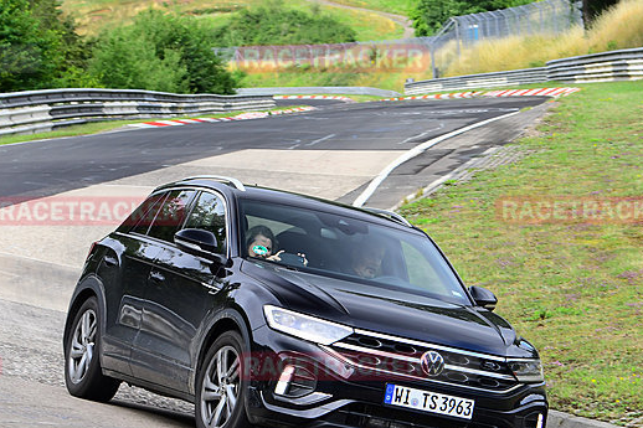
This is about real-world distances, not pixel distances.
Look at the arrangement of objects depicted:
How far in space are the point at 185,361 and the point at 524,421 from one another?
224cm

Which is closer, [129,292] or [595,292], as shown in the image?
[129,292]

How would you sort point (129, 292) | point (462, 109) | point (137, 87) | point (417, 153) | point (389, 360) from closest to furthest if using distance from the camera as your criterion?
point (389, 360)
point (129, 292)
point (417, 153)
point (462, 109)
point (137, 87)

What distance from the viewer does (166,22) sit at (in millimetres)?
58408

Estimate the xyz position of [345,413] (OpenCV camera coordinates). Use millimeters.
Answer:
(137, 1129, 7172)

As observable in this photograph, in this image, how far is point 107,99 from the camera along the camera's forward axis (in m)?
41.0

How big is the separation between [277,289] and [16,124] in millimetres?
28076

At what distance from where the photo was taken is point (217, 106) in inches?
2123

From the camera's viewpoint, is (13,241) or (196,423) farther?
(13,241)

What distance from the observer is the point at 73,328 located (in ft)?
32.9

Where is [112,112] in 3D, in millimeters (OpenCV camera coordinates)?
(-6727, -3272, 41302)

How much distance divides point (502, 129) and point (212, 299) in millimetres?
20271

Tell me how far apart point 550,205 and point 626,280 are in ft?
15.0

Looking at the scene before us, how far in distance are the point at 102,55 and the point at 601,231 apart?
37.3 meters

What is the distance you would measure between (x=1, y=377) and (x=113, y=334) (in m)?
0.98

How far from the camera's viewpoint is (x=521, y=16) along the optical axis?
65.5m

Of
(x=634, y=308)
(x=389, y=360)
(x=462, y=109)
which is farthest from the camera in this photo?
(x=462, y=109)

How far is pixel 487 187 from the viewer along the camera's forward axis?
20318 mm

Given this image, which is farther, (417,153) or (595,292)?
(417,153)

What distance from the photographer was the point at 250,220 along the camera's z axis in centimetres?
872

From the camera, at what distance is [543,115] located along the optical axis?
2960 cm

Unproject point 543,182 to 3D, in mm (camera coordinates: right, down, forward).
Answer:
(3505, -492, 20075)

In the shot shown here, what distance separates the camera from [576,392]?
1030 centimetres
